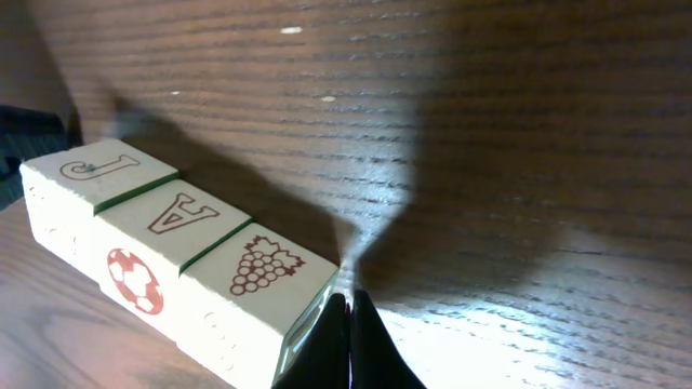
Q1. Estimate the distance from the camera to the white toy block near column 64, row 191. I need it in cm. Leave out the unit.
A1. 9.5

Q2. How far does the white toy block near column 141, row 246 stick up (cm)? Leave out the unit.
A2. 3.0

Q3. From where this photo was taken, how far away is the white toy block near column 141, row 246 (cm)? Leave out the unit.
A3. 8.9

